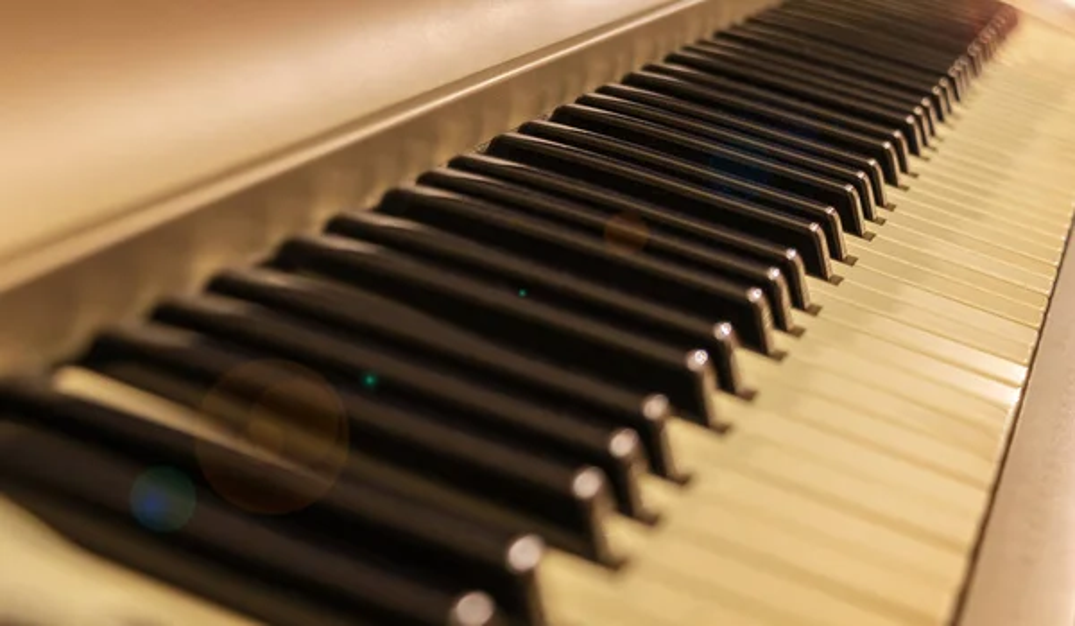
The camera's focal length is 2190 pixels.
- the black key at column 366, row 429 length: 8 centimetres.
